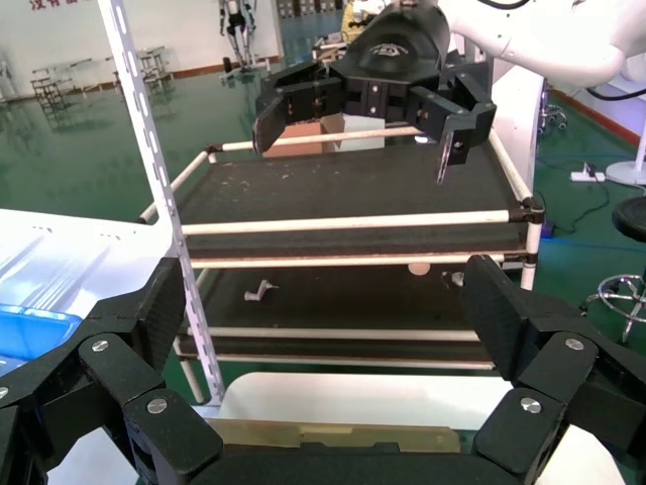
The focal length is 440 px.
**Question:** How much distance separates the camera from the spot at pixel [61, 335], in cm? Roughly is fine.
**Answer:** It's roughly 41 centimeters from the lens.

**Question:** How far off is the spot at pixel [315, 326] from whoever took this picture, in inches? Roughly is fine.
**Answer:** I'd say 55 inches.

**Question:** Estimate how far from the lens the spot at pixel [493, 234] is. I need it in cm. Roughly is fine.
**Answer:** It's roughly 108 centimeters from the lens.

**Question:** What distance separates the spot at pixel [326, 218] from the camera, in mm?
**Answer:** I'd say 1120 millimeters.

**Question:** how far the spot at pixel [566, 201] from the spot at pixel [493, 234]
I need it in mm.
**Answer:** Close to 2621 millimeters.

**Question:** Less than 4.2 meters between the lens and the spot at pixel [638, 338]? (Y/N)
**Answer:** Y

